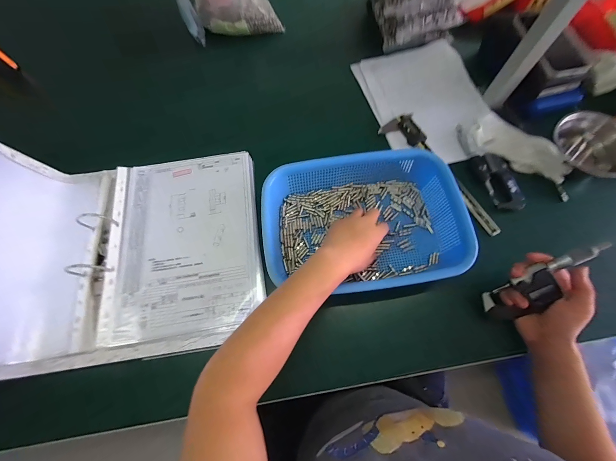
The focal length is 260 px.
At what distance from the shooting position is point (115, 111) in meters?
0.860

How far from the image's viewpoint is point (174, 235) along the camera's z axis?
17.07 inches

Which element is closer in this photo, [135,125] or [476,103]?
[476,103]

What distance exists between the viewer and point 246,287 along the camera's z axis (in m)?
0.391

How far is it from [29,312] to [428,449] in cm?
52.7

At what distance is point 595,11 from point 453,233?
59.1 centimetres

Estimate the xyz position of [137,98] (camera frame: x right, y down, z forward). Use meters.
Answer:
(-0.583, -0.453, 0.892)

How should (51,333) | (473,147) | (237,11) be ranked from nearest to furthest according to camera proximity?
(51,333) → (473,147) → (237,11)

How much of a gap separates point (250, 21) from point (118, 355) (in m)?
0.698

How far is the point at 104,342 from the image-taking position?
0.362m

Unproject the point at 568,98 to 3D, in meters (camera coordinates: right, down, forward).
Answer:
(0.476, -0.242, 0.476)

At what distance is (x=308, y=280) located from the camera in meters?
0.299

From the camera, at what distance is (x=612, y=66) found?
18.44 inches

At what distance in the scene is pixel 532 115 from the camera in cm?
49.3

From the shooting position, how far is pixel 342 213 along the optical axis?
44.9 cm

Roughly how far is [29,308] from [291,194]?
1.370ft

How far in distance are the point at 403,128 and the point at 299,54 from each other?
37.3 centimetres

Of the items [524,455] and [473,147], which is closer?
[524,455]

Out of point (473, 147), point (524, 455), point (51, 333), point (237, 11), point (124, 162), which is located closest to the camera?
point (524, 455)

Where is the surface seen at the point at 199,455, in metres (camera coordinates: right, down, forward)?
(-0.086, 0.179, 0.207)

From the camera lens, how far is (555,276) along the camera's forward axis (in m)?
0.339

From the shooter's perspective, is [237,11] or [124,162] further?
[124,162]

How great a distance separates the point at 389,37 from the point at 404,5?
0.059 metres
